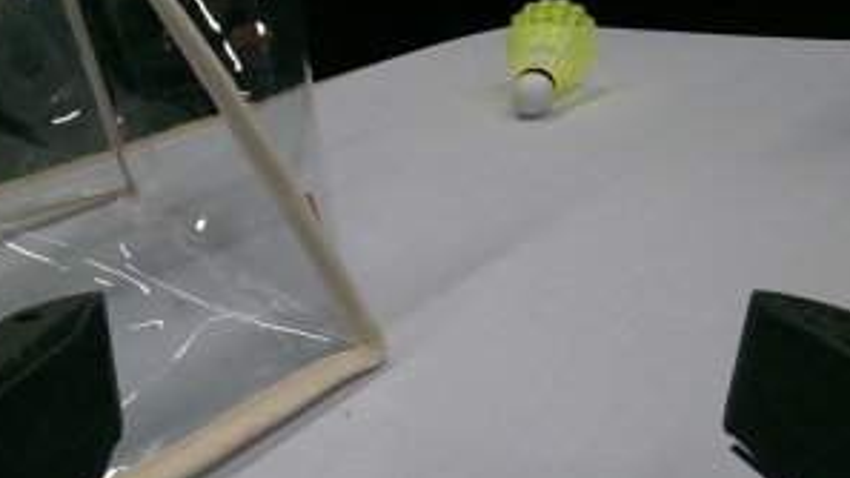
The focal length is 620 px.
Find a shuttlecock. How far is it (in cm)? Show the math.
Pixel: (550, 32)
Edge pixels: (510, 57), (593, 57)
Span in pixels = 593 - 510 = 83 px
Real span ~ 5.7 cm
Depth = focal length * real span / span in pixels = 620 * 5.7 / 83 = 42.6 cm
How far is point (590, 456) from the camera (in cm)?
16.9
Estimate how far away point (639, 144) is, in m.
0.35
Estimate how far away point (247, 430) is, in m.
0.18
